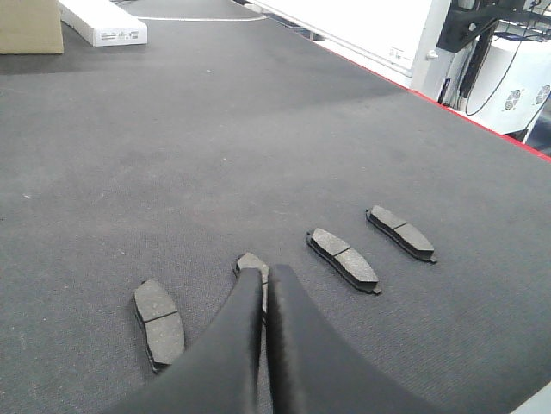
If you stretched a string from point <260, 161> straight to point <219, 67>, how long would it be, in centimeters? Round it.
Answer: about 45cm
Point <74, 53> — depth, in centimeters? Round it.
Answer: about 98cm
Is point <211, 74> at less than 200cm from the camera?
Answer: yes
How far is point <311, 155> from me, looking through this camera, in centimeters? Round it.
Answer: about 72cm
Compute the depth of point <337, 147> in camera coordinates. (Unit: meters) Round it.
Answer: about 0.76m
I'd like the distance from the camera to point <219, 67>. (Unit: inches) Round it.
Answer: about 41in
